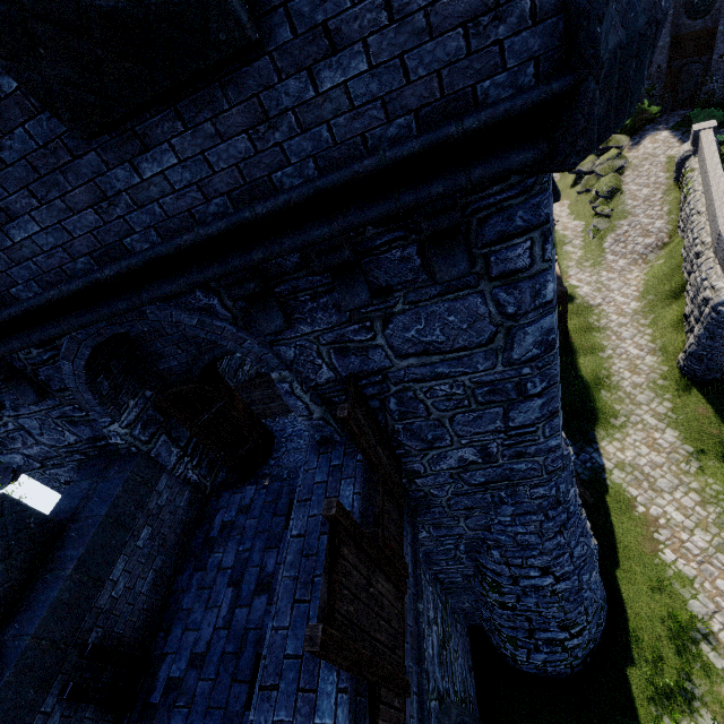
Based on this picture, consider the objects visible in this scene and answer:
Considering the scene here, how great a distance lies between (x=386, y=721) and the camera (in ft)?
10.6

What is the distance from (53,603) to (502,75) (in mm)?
6846

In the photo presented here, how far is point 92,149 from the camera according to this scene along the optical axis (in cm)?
265

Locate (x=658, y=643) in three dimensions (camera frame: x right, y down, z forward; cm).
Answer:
(847, 801, 1032)

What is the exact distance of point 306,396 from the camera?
480 cm

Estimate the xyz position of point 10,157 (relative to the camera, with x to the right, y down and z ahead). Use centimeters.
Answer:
(-264, -153, 272)

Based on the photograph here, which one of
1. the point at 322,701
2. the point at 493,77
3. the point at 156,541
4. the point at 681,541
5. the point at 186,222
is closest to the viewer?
the point at 493,77

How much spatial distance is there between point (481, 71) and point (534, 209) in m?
1.38

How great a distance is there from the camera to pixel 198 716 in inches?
173

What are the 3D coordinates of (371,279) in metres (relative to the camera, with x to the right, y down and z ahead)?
(0.10, -0.85, 3.75)

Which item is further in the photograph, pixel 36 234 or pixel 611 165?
pixel 611 165

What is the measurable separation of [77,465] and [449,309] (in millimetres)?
7169

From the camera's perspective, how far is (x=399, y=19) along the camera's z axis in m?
2.09

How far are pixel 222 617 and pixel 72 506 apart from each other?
282cm

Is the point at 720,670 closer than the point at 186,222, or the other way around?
the point at 186,222

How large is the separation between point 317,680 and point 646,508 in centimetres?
1419

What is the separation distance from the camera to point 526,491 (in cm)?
624

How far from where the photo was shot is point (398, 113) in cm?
239

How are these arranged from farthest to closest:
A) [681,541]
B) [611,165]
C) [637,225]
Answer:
[611,165] → [637,225] → [681,541]

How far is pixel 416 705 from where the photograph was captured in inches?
185

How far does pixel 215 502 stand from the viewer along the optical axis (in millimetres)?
6801

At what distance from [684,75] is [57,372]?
41.5 meters

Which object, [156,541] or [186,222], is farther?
[156,541]
